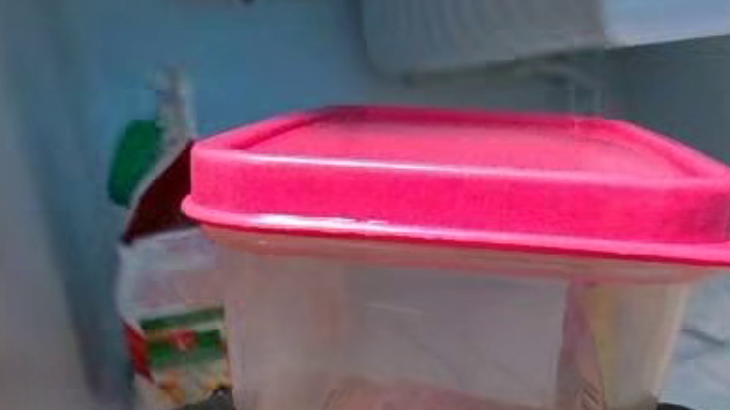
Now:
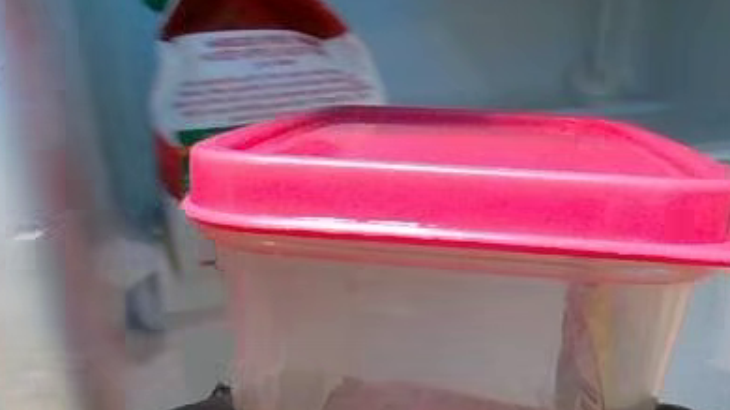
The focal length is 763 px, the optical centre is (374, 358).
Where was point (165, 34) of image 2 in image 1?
[127, 236]
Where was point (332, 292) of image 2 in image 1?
moved
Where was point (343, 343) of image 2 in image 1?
moved
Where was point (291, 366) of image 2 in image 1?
moved
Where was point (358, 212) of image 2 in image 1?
moved
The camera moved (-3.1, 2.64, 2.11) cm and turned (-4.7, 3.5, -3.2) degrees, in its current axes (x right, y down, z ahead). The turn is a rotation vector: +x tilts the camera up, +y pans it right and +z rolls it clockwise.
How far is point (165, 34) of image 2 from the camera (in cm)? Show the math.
Same point in image 1: (127, 236)
Lens distortion: small
Corrected for the turn = (127, 236) rotated by (4.7, -3.5, 3.2) degrees = (79, 152)
Disparity in y = 152 - 34 = 118 px
Pixels from centre = 152 - 358 = -206 px
Depth = (focal length * move down - pixels from centre * move ahead) / disparity = (763 * 2.64 - (-206) * 2.11) / 118 = (2014.32 - (-434.66)) / 118 = 2448.98 / 118 = 20.8 cm
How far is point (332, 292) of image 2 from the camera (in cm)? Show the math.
Same point in image 1: it moved, so can't triangulate
Depth by eye ≈ 8.6 cm
